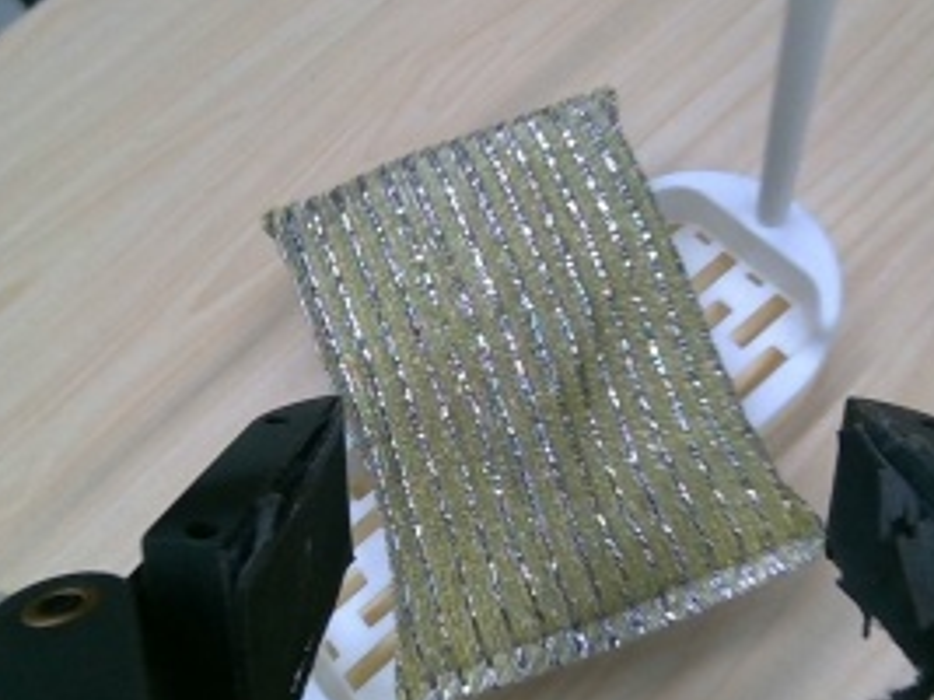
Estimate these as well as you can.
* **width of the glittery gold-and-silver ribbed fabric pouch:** 8.0cm
